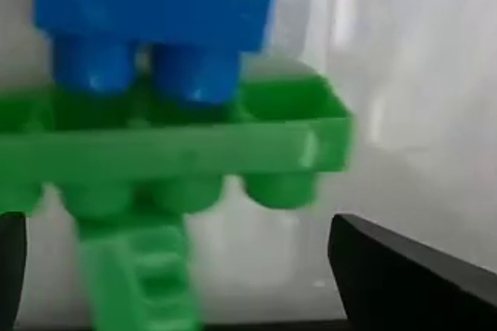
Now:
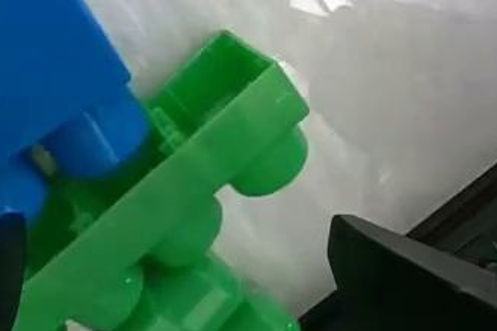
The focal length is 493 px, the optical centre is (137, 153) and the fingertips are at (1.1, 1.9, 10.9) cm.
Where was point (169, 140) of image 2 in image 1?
[242, 115]
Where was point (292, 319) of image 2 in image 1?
[200, 318]
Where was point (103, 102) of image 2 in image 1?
[221, 52]
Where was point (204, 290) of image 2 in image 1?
[167, 242]
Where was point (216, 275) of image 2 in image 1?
[182, 238]
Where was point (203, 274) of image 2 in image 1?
[175, 229]
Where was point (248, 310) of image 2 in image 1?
[184, 278]
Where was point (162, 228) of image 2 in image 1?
[177, 171]
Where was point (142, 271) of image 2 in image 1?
[134, 194]
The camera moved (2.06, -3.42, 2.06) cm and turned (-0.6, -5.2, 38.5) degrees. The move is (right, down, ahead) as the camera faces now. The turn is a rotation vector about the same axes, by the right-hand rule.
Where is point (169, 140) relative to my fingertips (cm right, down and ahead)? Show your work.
In image 1: (242, 115)
Lens distortion: small
With the camera's turn undone = (242, 115) rotated by (0.6, 5.2, -38.5) degrees = (237, 36)
Shift in y = 36 - 140 = -104 px
Pixels from centre = 36 - 153 = -117 px
Depth = (focal length * move down - pixels from centre * move ahead) / shift = (493 * (-3.42) - (-117) * 2.06) / (-104) = (-1686.06 - (-241.02)) / (-104) = -1445.04 / (-104) = 13.9 cm
Right of the camera = (x - centre x) * depth / focal length = (169 - 137) * 13.9 / 493 = 0.9 cm
Down from the camera = (y - centre y) * depth / focal length = (140 - 153) * 13.9 / 493 = -0.4 cm
Offset = (right, down, depth) - fingertips = (0.9, -0.4, 13.9) - (1.1, 1.9, 10.9) = (-0.2, -2.3, 3.0) cm
Would closing now pinch that exact spot? no
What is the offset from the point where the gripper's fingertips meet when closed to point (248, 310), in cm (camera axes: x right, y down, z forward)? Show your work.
In image 1: (184, 278)
Lens distortion: small
With the camera's turn undone = (184, 278) rotated by (0.6, 5.2, -38.5) degrees = (294, 203)
Shift in y = 203 - 310 = -107 px
Pixels from centre = 203 - 153 = 50 px
Depth = (focal length * move down - pixels from centre * move ahead) / shift = (493 * (-3.42) - 50 * 2.06) / (-107) = (-1686.06 - 103) / (-107) = -1789.06 / (-107) = 16.7 cm
Right of the camera = (x - centre x) * depth / focal length = (248 - 137) * 16.7 / 493 = 3.8 cm
Down from the camera = (y - centre y) * depth / focal length = (310 - 153) * 16.7 / 493 = 5.3 cm
Offset = (right, down, depth) - fingertips = (3.8, 5.3, 16.7) - (1.1, 1.9, 10.9) = (2.7, 3.4, 5.8) cm
Would closing now pinch that exact spot? no
